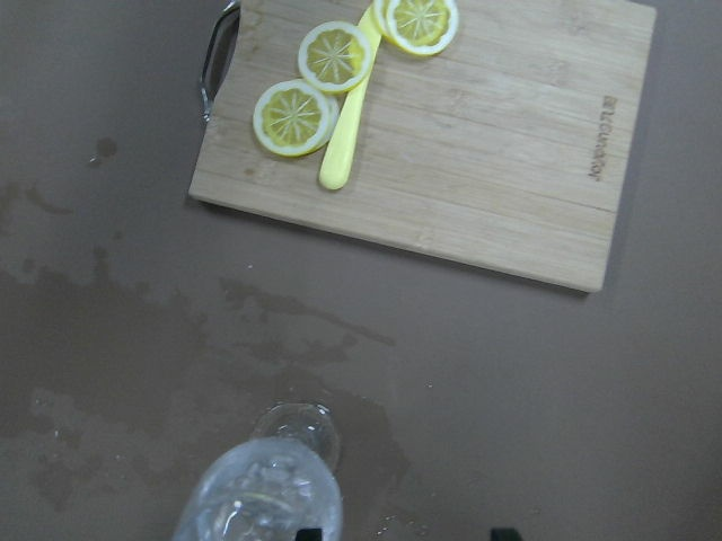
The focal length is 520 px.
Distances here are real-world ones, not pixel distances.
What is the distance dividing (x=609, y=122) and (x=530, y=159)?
7.1 centimetres

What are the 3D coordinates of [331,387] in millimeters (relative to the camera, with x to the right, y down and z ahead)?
(-24, 92, 408)

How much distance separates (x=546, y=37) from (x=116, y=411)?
17.72 inches

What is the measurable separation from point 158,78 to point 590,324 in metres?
0.402

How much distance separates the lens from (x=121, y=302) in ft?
1.342

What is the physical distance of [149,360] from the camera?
406 mm

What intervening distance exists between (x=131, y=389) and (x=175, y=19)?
302 millimetres

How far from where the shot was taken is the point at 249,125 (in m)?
0.407

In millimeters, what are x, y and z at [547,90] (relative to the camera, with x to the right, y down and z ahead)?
(148, -143, 416)

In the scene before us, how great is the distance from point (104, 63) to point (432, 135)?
0.274m

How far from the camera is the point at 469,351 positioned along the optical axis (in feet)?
1.354

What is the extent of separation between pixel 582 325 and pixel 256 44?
0.342m

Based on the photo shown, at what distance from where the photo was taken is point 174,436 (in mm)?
401

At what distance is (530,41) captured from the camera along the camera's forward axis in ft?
1.377

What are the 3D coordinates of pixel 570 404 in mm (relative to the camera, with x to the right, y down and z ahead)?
(164, 107, 411)

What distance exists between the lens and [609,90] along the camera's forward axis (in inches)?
16.44

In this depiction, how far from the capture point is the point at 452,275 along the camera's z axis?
0.418 meters

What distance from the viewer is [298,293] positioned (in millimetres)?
413
